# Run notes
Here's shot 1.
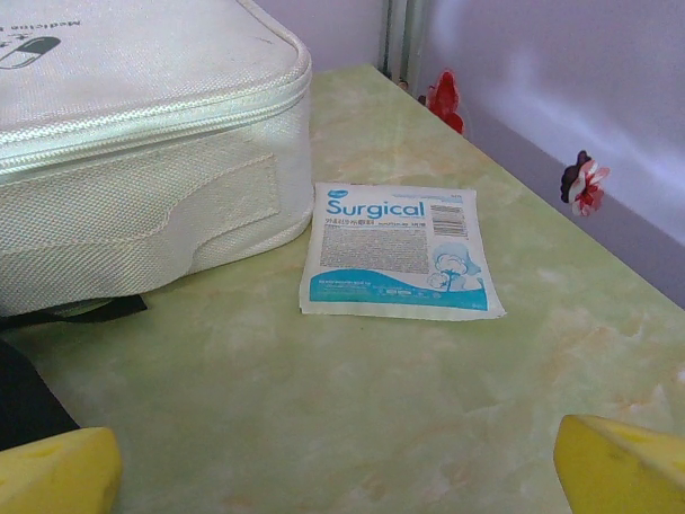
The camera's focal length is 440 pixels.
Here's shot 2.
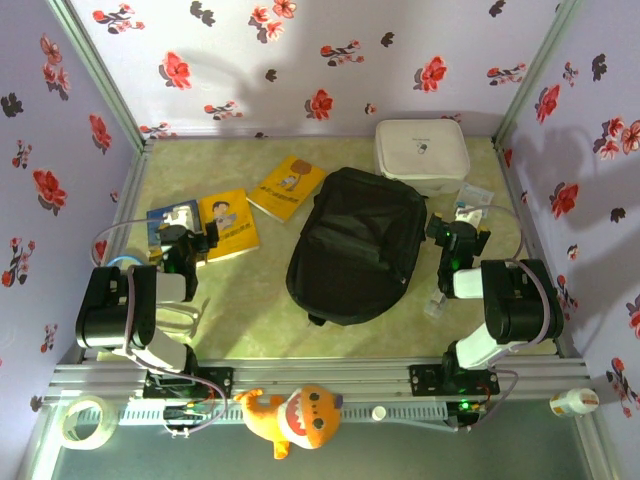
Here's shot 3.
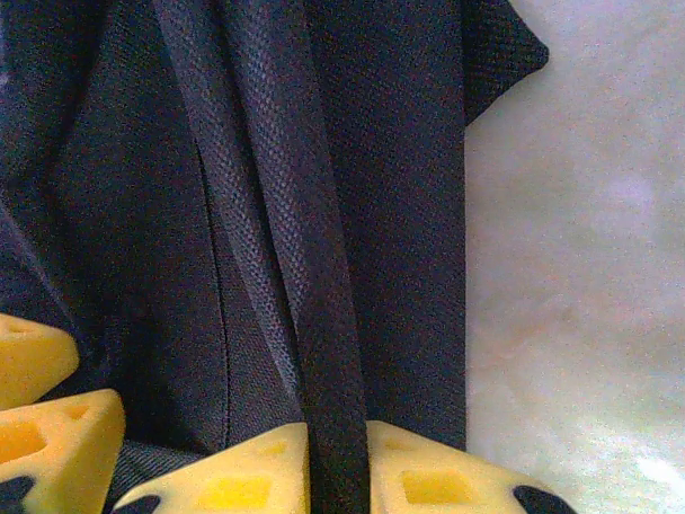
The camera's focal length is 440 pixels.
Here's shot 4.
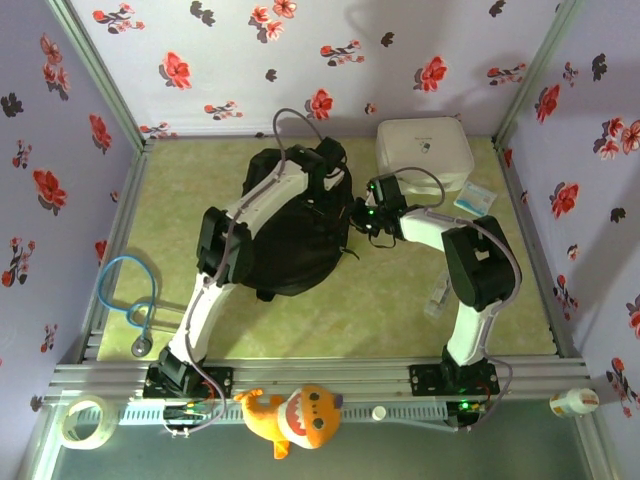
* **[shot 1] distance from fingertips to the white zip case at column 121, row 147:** 0.146 meters
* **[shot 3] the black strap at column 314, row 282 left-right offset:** left by 0.004 meters
